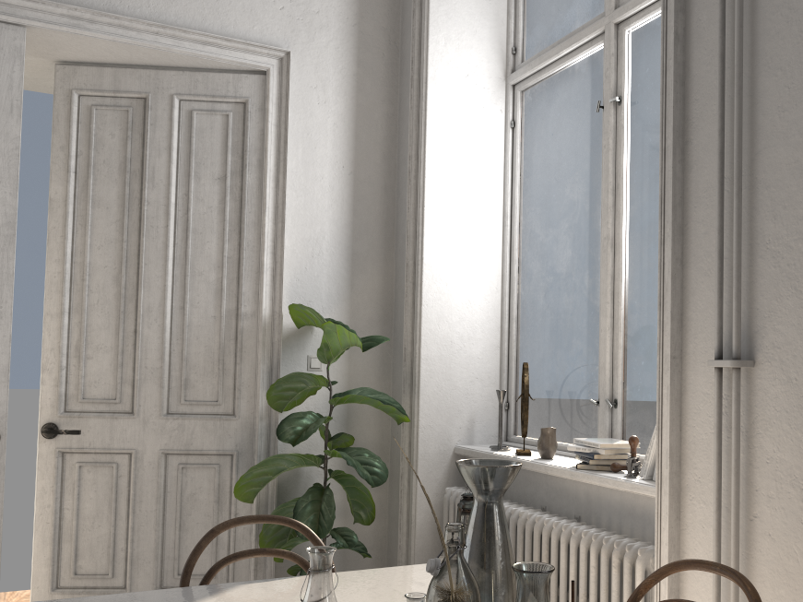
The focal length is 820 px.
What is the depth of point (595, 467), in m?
3.284
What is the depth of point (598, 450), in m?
3.271
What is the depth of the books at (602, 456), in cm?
328.7
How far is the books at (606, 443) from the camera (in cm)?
327.4
